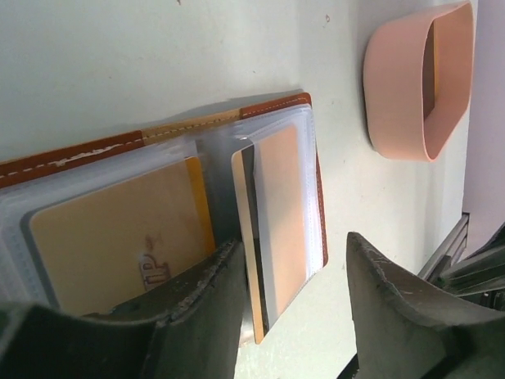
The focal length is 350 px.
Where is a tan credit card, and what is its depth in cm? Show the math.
Location: (120, 237)
Edges: (44, 270), (208, 214)
Apparent size = sqrt((208 - 44)^2 + (270 - 214)^2) = 173 px
True size ≈ 4.9 cm
Depth = focal length * true size / apparent size = 350 * 4.9 / 173 = 9.9 cm
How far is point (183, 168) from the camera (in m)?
0.112
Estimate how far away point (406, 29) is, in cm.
22.7
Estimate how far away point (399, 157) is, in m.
0.263
